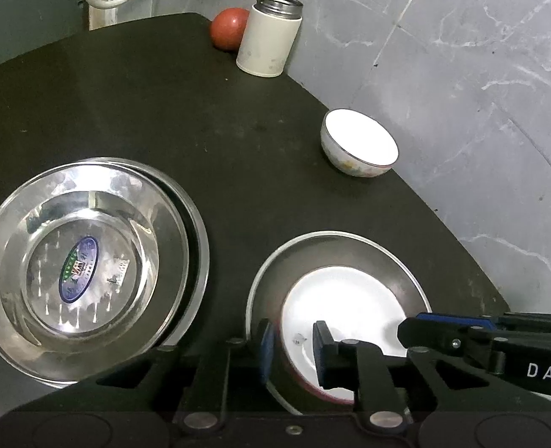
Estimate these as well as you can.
Operator: Straight-line distance, the white ceramic bowl located at [345, 313] to the black tabletop located at [121, 109]? [inches] No need to be exact.
Robot: Roughly 12 in
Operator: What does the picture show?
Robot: A gripper's view of metal dishes, white bowls, a cream container and a round red object on a dark table.
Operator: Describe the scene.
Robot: A dark tabletop holds shiny metal dishes on the left and a metal dish with a white round piece inside it near the gripper. A small white bowl sits further back, with a cream container and a round red object beyond it. Black gripper parts show along the bottom, and a grey marbled surface lies to the right.
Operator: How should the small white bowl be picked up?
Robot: Gently, by its rim.
Operator: Estimate the distance from the camera to the floral white bowl located at [360, 143]. [inches] No need to be exact.
Robot: Roughly 12 in
Operator: is the spot at [365, 38] nearer to camera compared to the white ceramic bowl located at [345, 313]
Answer yes or no.
Robot: No
